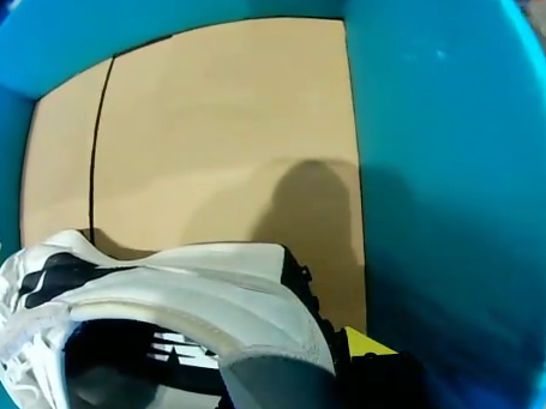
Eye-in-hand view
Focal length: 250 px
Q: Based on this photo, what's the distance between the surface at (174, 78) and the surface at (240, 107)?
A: Around 6.6 centimetres.
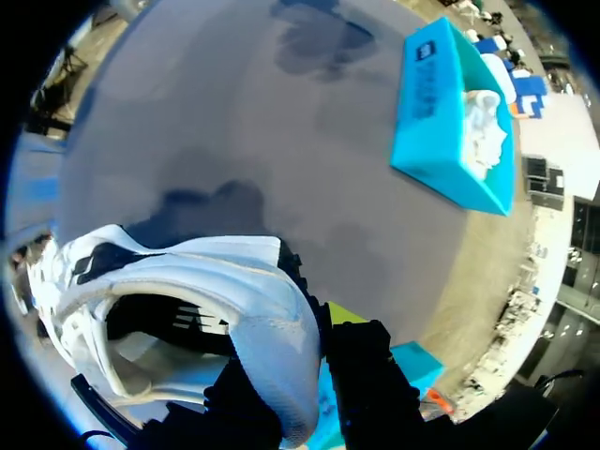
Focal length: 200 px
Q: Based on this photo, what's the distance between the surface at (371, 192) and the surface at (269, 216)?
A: Around 16.7 centimetres.
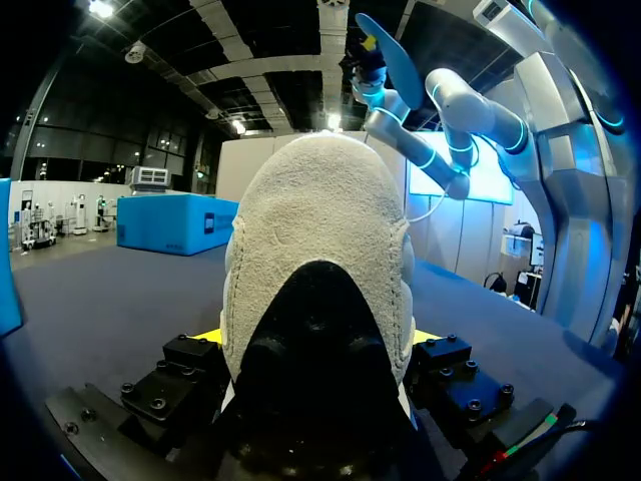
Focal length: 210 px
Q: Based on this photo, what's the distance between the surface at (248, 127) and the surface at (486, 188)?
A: Around 669.7 centimetres.
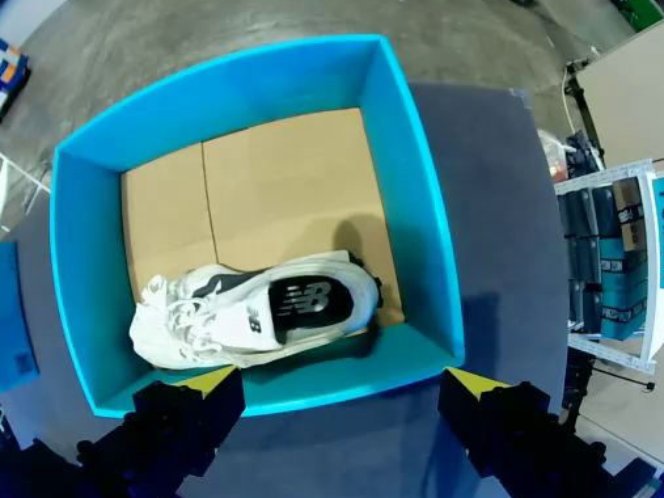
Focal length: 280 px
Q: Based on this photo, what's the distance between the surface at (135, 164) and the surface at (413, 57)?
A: Around 139.1 centimetres.
